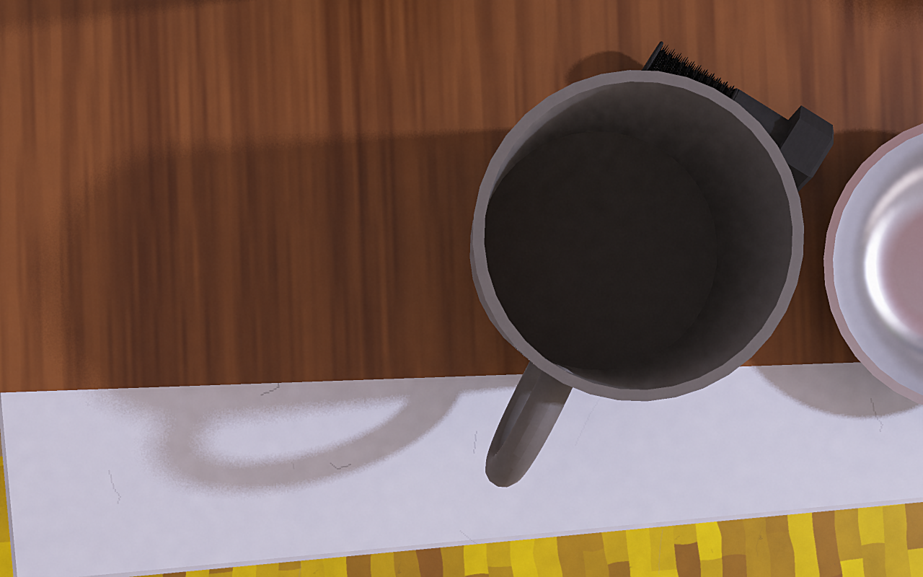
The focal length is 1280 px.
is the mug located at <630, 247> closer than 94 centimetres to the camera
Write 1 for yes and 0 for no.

1

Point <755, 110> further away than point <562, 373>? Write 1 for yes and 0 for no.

1

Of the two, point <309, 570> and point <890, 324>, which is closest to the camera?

Point <890, 324> is closer to the camera.

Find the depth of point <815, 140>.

About 41.2 centimetres from the camera.

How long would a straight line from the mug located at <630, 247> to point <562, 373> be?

My estimate is 10.9 centimetres.

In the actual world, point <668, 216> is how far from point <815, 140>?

They're about 5.4 centimetres apart.

